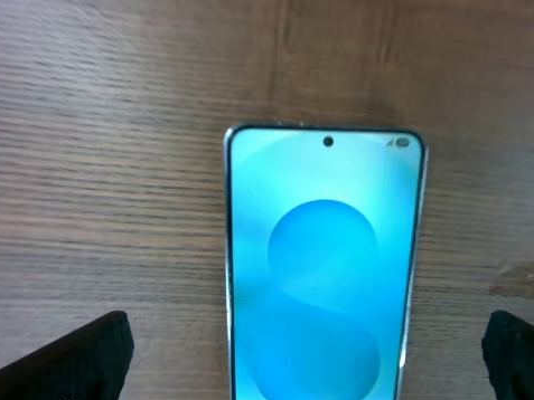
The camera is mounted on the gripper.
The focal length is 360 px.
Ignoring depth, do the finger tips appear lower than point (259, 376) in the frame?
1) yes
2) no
2)
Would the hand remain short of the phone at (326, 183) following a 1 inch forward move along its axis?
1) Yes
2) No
1)
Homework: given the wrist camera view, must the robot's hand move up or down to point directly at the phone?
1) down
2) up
2)
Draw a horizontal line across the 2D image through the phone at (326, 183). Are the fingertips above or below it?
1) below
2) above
1)
